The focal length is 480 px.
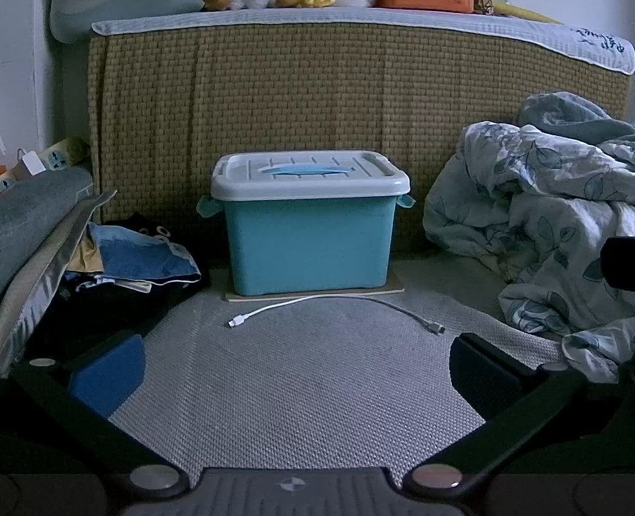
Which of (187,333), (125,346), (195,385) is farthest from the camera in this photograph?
(187,333)

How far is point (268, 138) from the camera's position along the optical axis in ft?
2.680

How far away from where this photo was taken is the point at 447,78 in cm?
83.1

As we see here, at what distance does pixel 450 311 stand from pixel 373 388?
8.04 inches

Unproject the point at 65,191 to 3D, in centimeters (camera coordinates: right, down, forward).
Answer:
(-38.3, -9.6, 66.4)

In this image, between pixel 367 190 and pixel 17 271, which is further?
pixel 367 190

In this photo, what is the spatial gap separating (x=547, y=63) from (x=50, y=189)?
0.937 m

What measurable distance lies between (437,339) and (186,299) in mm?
342

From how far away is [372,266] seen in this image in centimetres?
68.0

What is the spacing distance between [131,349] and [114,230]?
23.65 inches

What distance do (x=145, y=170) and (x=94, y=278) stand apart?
0.297m

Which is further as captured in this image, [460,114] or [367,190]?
[460,114]

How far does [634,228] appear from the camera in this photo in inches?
18.90

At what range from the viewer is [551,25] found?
2.794ft

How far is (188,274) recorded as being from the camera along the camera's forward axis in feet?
2.154

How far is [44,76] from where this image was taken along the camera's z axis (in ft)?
2.575

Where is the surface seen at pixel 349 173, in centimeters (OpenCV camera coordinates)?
(4.4, -11.7, 66.8)

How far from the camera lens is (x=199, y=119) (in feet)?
2.599

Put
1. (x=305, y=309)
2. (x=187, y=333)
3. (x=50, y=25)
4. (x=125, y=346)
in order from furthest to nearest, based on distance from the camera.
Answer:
(x=50, y=25) > (x=305, y=309) > (x=187, y=333) > (x=125, y=346)

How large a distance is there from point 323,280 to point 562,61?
2.244ft

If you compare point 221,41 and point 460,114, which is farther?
point 460,114

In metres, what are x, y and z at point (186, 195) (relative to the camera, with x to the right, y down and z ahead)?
(-0.227, -0.108, 0.820)

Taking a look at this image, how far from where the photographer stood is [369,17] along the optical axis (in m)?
0.786
